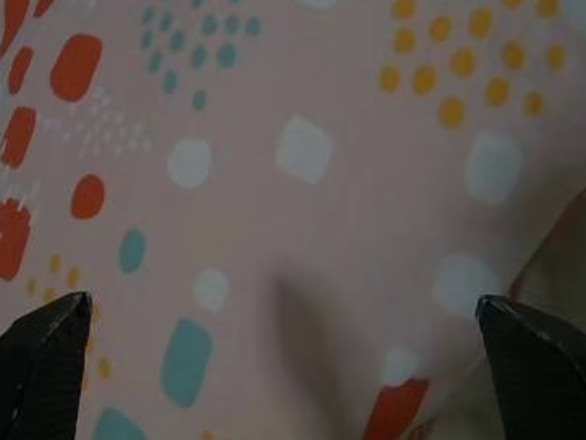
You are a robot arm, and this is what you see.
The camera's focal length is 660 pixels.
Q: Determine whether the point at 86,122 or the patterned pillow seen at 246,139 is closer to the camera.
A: patterned pillow seen at 246,139
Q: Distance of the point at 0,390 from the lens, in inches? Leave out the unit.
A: 3.1
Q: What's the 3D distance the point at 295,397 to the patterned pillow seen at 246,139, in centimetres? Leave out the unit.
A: 6.9
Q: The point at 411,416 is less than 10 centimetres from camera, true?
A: no
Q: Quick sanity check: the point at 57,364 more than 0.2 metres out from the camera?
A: no
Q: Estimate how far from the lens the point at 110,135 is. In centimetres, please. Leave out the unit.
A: 20.4
